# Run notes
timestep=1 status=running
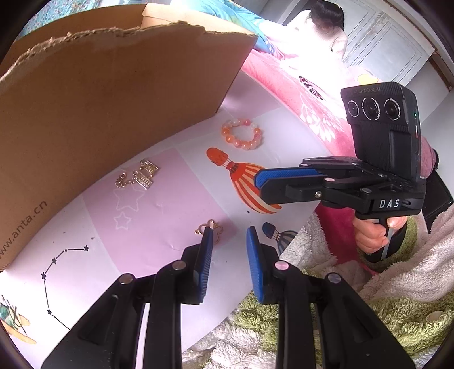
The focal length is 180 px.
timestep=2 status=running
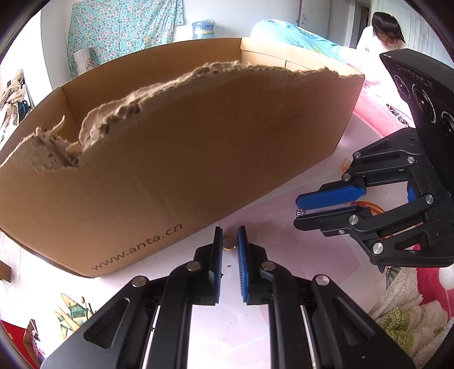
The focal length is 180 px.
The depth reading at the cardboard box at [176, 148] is 6.2 centimetres.
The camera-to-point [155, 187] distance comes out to 7.1 centimetres.
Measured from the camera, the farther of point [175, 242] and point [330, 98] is point [175, 242].
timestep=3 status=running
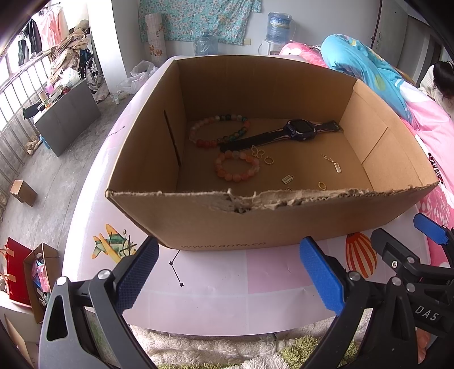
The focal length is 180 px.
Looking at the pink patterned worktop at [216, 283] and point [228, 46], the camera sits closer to the pink patterned worktop at [216, 283].
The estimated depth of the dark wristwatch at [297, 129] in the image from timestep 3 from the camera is 24.9 centimetres.
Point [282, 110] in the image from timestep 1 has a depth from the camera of 25.9 centimetres.
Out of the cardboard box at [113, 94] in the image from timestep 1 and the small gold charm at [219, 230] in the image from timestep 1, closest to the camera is the cardboard box.
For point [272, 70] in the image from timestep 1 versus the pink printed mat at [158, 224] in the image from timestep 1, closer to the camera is the pink printed mat at [158, 224] in the image from timestep 1.
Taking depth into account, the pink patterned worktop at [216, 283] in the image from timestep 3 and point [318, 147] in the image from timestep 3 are 24.7 centimetres apart.
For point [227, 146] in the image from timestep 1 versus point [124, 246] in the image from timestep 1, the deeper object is point [227, 146] in the image from timestep 1.
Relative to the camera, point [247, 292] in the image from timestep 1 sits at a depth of 12.2 centimetres.
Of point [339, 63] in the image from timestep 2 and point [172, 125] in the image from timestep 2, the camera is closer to point [172, 125] in the image from timestep 2.
